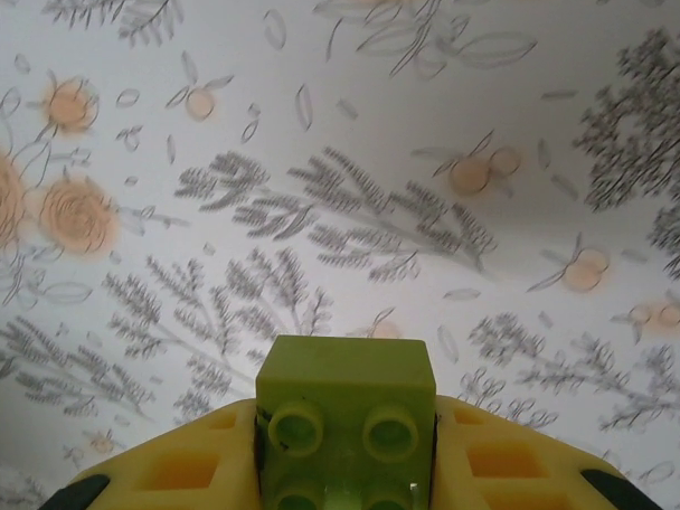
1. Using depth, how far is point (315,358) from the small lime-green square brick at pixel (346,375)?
8 mm
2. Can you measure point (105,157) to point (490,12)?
133 mm
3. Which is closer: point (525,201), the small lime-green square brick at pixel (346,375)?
the small lime-green square brick at pixel (346,375)
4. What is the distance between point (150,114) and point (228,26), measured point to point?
39 mm
